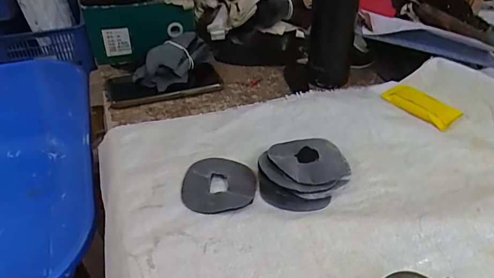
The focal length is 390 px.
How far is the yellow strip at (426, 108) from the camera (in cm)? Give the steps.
Opposite edges: (388, 89), (453, 122)
Real size ≈ 10.2 cm
Size in the image = √((453 - 388)² + (122 - 89)²) = 73 px
Depth = focal length · real size / size in the image = 390 · 10.2 / 73 = 54.5 cm
